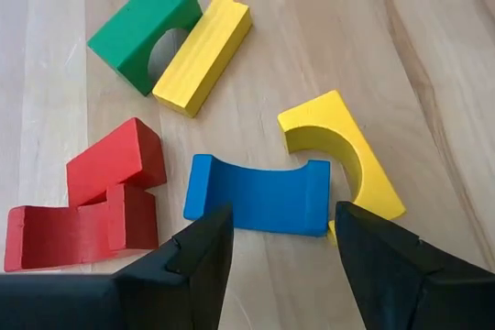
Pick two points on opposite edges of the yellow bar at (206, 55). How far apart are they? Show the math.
Physical size ≈ 2.8 cm
Opposite edges: (184, 41), (225, 67)
Size in the image = √((225 − 184)² + (67 − 41)²) = 49 px
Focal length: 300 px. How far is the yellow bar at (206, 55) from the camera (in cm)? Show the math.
Distance = focal length × physical size / size in the image = 300 × 2.8 / 49 = 17.1 cm
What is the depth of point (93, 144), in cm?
17.7
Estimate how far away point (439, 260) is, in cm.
6.3
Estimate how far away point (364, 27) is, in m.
0.170
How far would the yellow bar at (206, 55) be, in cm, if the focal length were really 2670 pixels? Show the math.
Distance = focal length × physical size / size in the image = 2670 × 2.8 / 49 = 152.6 cm
